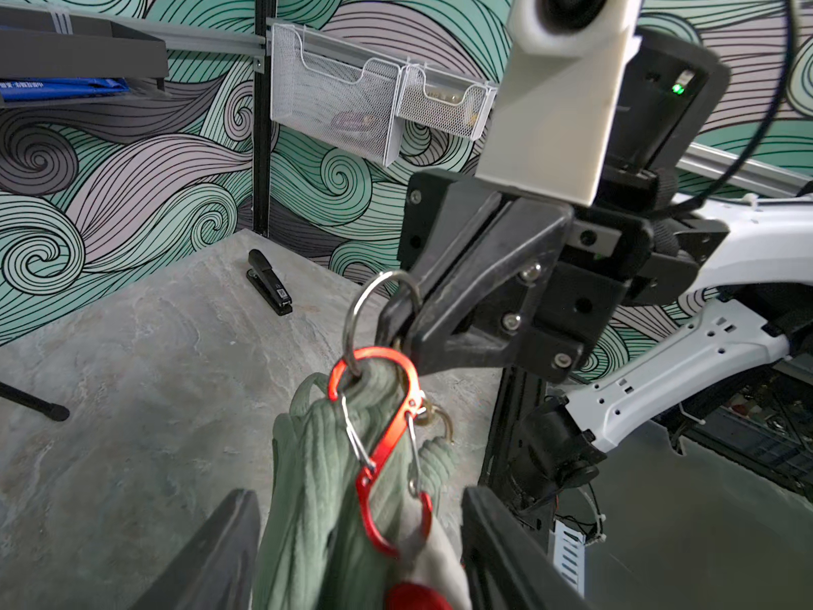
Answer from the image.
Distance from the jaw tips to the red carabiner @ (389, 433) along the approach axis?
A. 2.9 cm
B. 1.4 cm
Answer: B
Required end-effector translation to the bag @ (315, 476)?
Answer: left 1.2 cm, up 0.5 cm, forward 0.4 cm
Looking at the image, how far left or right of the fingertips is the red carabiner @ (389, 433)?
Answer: right 0.9 cm
